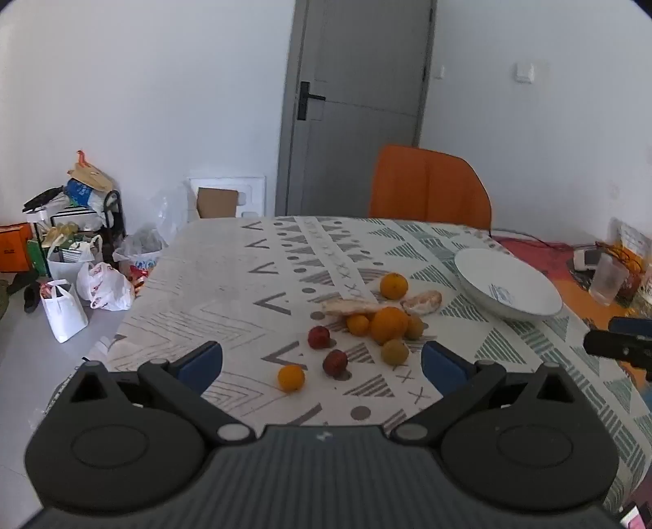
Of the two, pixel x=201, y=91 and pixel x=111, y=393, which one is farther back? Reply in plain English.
Pixel x=201, y=91 lies farther out.
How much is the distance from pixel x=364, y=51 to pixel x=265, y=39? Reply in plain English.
roughly 0.57 m
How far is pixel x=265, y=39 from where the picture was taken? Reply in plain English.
Somewhere near 1.29 m.
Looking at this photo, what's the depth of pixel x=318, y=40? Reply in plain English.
Pixel x=318, y=40 sits about 1.34 m away.
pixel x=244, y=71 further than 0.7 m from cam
Yes.
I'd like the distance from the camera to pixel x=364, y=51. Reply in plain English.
The depth is 1.42 m.
